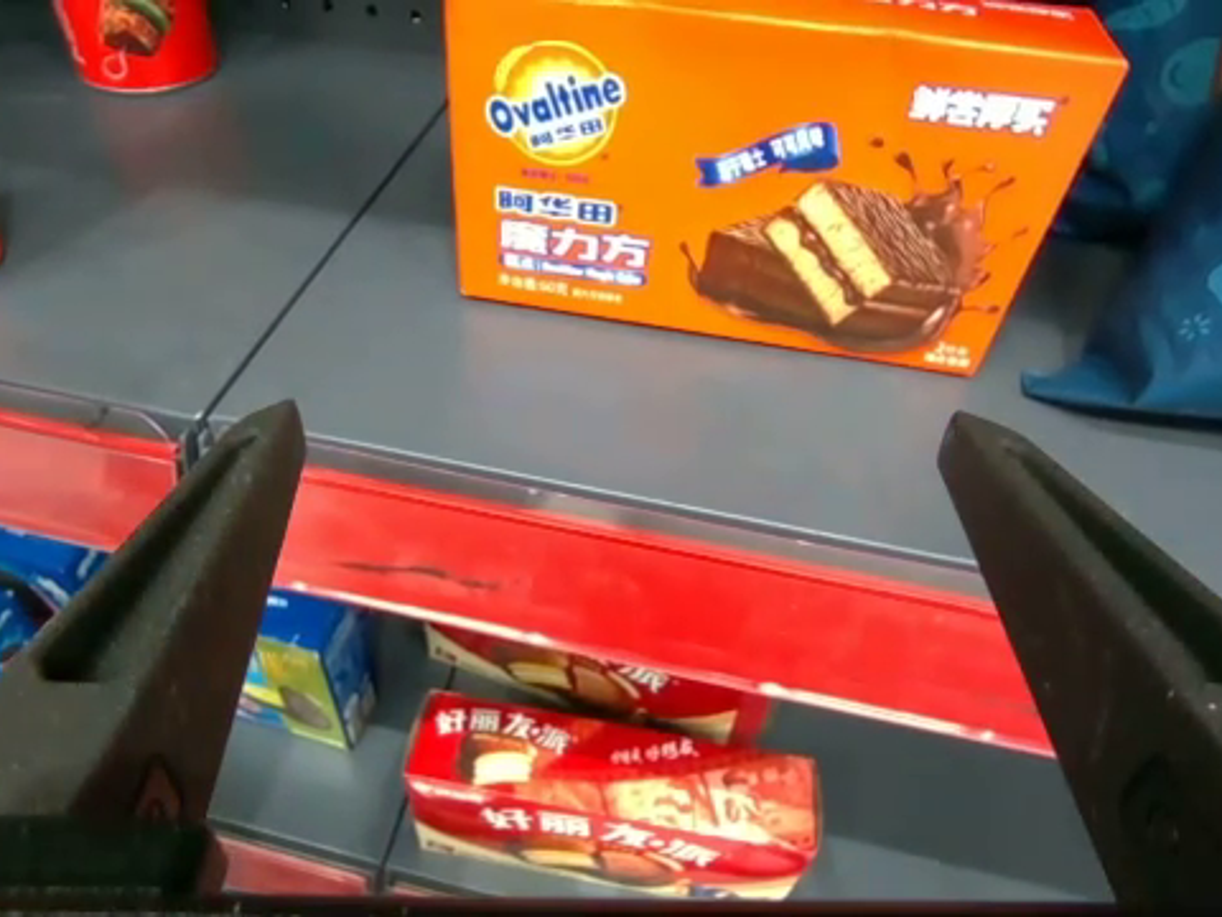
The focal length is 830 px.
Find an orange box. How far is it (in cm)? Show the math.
Location: (780, 177)
Endpoints: (454, 188), (1067, 188)
Span in the image = 1067 - 454 = 613 px
True span ~ 17.9 cm
Distance from the camera = focal length * true span / span in the image = 830 * 17.9 / 613 = 24.2 cm
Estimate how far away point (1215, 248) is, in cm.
24.2
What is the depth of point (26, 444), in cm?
26.2
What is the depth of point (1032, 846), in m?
0.562
